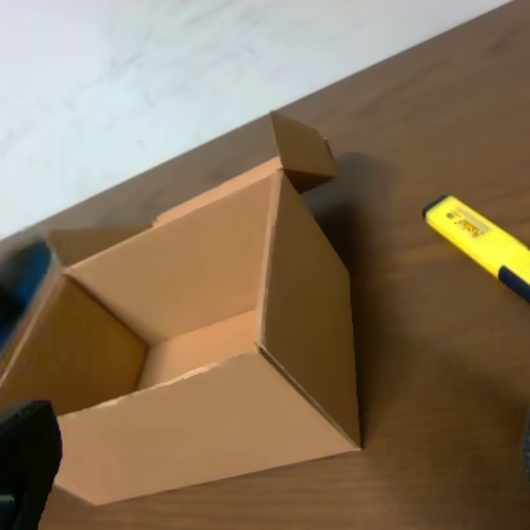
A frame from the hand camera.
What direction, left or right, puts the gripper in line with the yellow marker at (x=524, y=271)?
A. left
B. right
B. right
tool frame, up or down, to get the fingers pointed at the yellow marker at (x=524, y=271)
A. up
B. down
B. down
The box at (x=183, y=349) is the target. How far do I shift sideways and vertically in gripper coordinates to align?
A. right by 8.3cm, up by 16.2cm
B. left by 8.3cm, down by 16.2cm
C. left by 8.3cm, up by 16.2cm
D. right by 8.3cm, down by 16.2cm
B. left by 8.3cm, down by 16.2cm
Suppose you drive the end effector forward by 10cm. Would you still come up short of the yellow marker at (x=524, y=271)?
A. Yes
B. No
A. Yes
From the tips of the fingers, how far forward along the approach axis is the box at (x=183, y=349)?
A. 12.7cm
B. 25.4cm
B. 25.4cm
